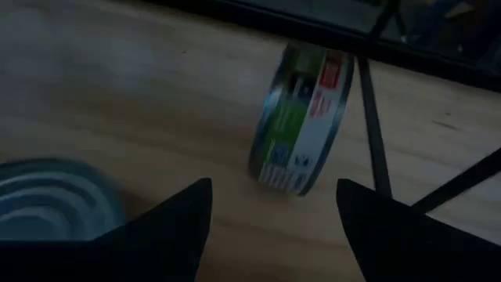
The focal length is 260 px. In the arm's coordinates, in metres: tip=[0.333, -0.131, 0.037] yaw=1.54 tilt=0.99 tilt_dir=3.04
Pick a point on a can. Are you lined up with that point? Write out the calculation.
Can: pixel (301, 117)
Where the gripper would land if it went straight down: (259, 225)
Gap right in the picture ≈ 0.009 m
Gap up in the picture ≈ 0.025 m
Picture right, in the arm's axes = (cos(yaw), sin(yaw)) = (cos(1.54), sin(1.54)) = (0.031, 1.000)
Picture up, in the arm's axes = (-sin(yaw), cos(yaw)) = (-1.000, 0.031)
Move = gap right × picture right + gap up × picture up = 0.009 × (0.031, 1.000) + 0.025 × (-1.000, 0.031) = (-0.025, 0.010) m
Goal = tip + move = (0.333, -0.131) + (-0.025, 0.010) = (0.308, -0.121) m
Length of the move = √((-0.025)² + 0.010²) = 0.027 m
Lined up (within 0.02 m)? 0.027 ≥ 0.02, so no
